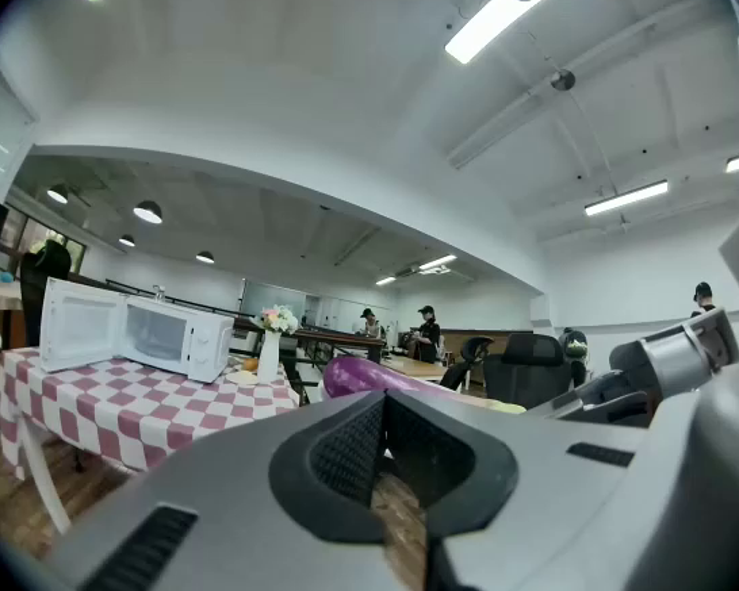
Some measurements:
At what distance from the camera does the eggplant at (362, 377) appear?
The depth is 17.6 centimeters.
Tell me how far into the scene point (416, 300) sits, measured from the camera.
That's 579.3 centimeters.
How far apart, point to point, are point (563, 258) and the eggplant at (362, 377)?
It's about 480.9 centimeters.
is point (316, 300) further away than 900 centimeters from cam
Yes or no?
no
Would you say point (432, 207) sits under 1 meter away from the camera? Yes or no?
no
